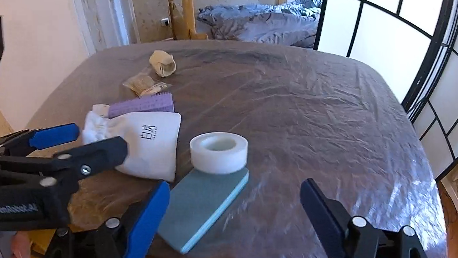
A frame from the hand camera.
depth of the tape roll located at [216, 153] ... 15.1 cm
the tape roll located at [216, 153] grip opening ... 4.6 cm
